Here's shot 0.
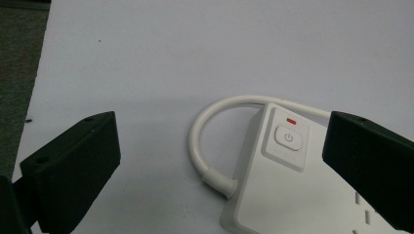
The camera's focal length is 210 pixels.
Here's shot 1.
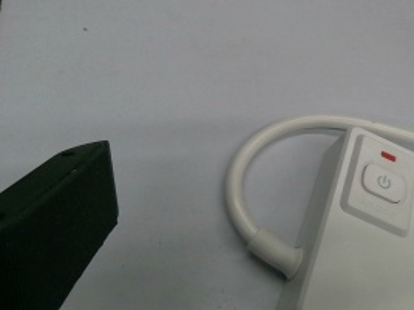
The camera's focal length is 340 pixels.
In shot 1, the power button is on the right.
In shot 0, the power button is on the right.
